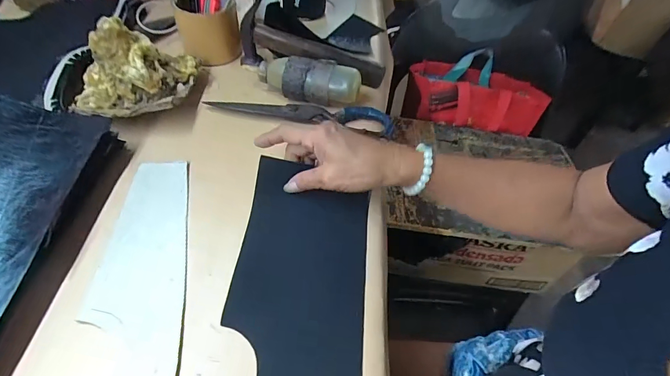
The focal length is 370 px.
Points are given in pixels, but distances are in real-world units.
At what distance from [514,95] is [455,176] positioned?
498 mm

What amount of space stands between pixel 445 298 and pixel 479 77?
47.9cm

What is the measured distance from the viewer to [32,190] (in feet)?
1.07

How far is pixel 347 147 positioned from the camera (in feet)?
1.07

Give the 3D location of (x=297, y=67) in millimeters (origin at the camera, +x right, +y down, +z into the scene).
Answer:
(-45, -144, 442)

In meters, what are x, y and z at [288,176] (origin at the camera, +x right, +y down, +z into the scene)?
(-0.047, -0.011, 0.372)

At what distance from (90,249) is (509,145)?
27.08 inches

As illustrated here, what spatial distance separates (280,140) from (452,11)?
1.812 ft

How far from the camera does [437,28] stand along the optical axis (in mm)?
753

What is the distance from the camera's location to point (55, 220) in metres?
0.31

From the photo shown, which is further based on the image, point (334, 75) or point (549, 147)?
point (549, 147)

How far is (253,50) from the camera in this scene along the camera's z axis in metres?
0.50

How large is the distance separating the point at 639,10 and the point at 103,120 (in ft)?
5.60

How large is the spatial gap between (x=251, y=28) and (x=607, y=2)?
5.007ft

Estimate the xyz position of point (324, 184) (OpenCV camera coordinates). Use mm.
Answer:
(-10, -4, 343)

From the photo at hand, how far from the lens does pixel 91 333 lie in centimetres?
28.9

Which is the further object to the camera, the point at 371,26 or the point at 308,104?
the point at 371,26

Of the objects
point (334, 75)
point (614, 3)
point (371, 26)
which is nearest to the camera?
point (334, 75)

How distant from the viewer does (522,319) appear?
0.78 metres

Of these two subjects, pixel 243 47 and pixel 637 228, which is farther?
pixel 243 47

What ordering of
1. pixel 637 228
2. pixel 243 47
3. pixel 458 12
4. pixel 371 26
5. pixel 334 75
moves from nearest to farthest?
1. pixel 637 228
2. pixel 334 75
3. pixel 243 47
4. pixel 371 26
5. pixel 458 12

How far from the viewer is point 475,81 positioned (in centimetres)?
81.2

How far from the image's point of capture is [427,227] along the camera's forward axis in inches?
21.17
